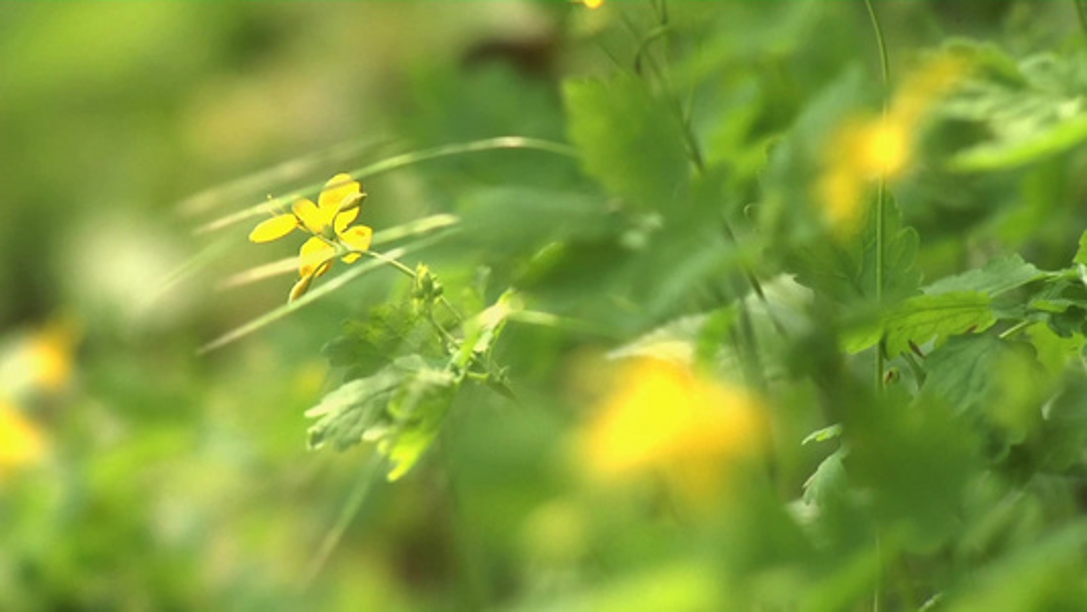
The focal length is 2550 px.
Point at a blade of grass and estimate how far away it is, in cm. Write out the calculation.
Location: (396, 166)
Edge pixels: (196, 231), (576, 149)
Span in pixels = √((576 - 196)² + (231 - 149)²) = 389 px
Physical span ≈ 7.6 cm
Distance = focal length × physical span / span in pixels = 2550 × 7.6 / 389 = 49.8 cm
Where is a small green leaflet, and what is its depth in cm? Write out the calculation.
Location: (386, 411)
Edge pixels: (311, 433), (455, 392)
Span in pixels = √((455 - 311)² + (433 - 392)²) = 150 px
Physical span ≈ 2.4 cm
Distance = focal length × physical span / span in pixels = 2550 × 2.4 / 150 = 40.8 cm
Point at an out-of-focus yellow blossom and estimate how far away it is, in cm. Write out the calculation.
Location: (671, 427)
Edge pixels: (588, 427), (763, 425)
Span in pixels = √((763 - 588)² + (427 - 425)²) = 175 px
Physical span ≈ 2.6 cm
Distance = focal length × physical span / span in pixels = 2550 × 2.6 / 175 = 37.9 cm
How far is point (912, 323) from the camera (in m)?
0.42
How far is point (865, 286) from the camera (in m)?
0.42
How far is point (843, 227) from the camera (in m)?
0.42
